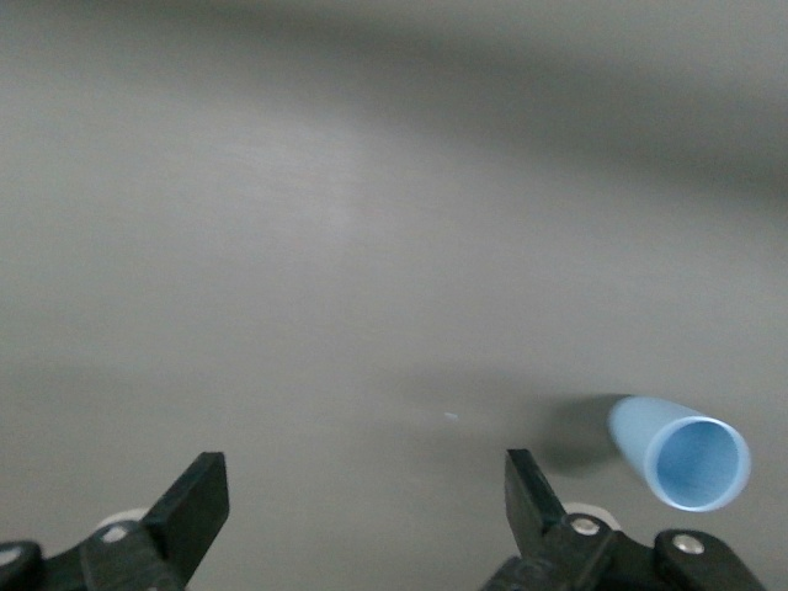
Quick check: fingertips to the cup, along the approach axis, how far? A rough figure will do. around 25 cm
Which way should I jog the tool to line it up with the cup, left or right? right
